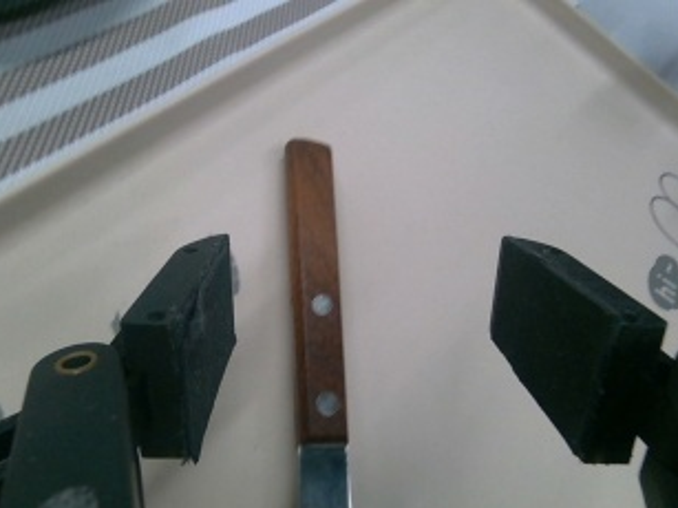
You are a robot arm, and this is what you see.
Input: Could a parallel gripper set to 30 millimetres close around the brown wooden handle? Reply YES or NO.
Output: YES.
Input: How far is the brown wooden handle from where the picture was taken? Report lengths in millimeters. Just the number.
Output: 125
